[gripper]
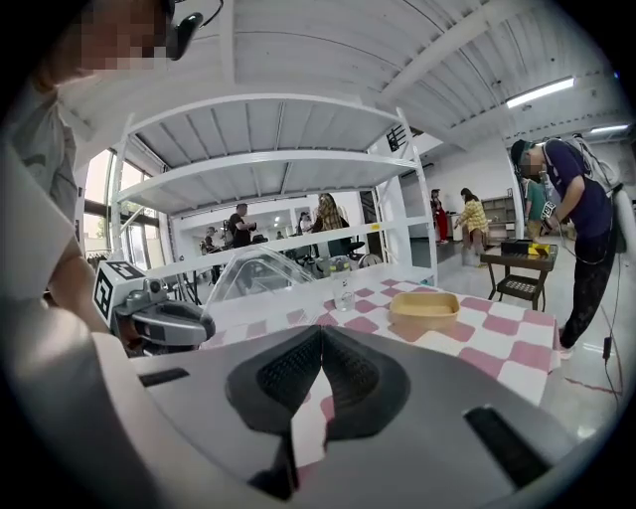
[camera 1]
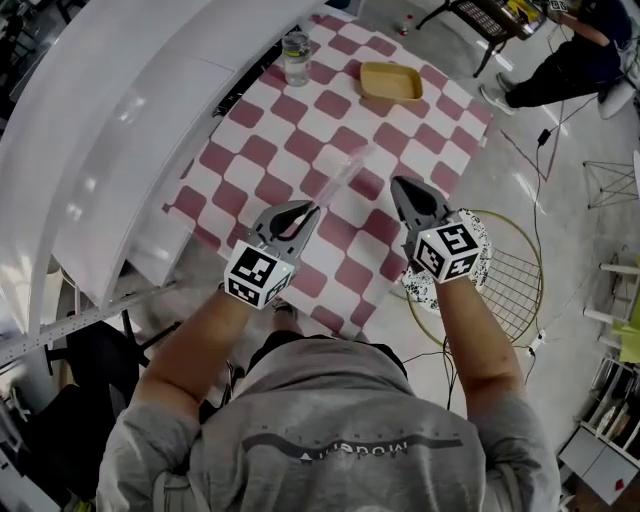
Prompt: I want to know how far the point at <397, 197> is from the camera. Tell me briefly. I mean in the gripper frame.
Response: Roughly 1.42 m from the viewpoint.

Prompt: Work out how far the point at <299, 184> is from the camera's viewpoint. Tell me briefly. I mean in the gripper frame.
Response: 1.08 m.

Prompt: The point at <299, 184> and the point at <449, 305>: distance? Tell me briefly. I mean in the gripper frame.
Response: Roughly 1.13 m in a straight line.

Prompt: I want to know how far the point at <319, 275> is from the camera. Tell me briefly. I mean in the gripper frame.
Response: 2.58 m, roughly.

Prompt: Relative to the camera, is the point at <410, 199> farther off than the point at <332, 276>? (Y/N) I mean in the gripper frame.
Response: Y

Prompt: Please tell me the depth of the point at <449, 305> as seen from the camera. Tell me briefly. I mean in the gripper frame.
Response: Looks like 0.31 m.

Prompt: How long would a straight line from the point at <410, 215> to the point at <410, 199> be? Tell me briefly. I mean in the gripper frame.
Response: ~0.52 m

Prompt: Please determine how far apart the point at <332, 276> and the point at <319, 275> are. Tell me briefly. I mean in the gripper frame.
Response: Roughly 2.15 m in a straight line.

